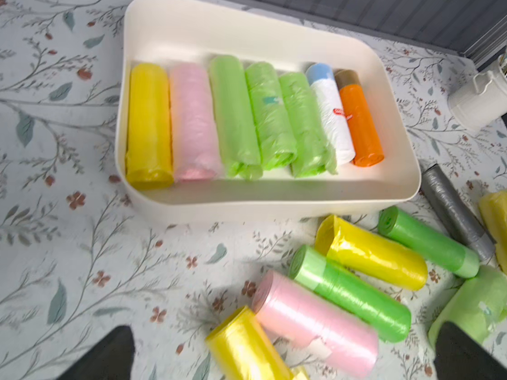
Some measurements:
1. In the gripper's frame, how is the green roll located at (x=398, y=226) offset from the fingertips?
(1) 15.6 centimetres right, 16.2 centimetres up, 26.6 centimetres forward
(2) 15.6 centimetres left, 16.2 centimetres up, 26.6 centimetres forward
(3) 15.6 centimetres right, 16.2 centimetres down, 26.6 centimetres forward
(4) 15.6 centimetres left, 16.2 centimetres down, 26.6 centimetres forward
3
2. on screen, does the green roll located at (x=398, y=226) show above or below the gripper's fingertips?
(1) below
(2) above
2
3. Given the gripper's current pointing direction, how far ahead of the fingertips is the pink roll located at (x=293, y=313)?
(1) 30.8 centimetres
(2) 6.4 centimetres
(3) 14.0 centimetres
3
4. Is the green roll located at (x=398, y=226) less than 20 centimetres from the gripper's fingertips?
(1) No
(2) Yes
1
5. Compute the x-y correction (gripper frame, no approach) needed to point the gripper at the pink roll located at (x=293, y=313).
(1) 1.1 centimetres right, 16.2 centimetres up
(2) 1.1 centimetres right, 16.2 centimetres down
2
